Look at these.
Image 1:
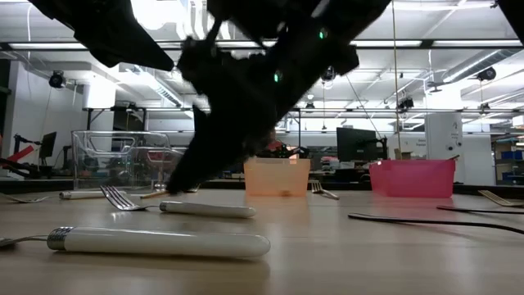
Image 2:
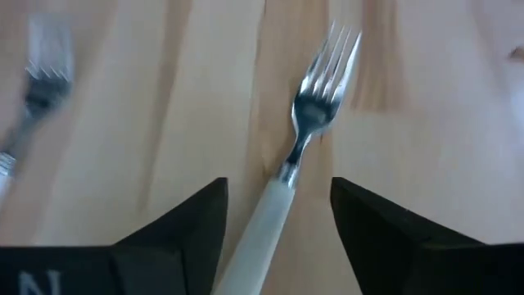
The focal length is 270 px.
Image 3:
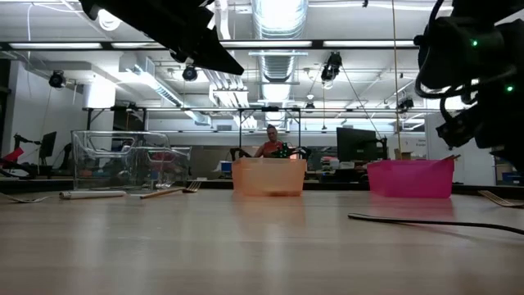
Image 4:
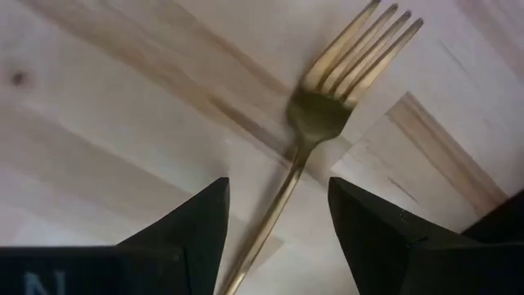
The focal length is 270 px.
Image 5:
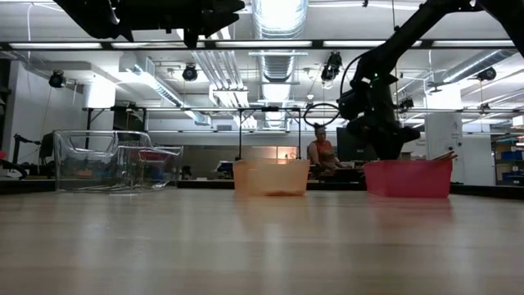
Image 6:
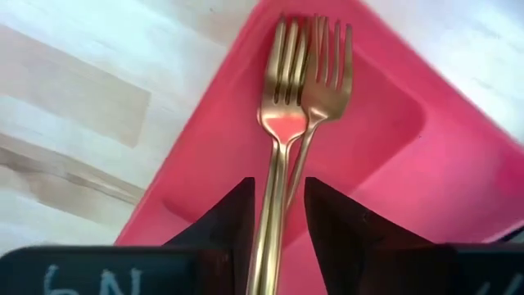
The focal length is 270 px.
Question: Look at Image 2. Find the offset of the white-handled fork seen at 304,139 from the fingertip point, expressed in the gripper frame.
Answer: 0.4 inches right, then 0.5 inches up, then 1.1 inches forward

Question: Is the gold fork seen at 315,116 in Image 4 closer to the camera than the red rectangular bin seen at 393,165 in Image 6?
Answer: yep

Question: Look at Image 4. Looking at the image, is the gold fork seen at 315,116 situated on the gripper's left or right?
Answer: right

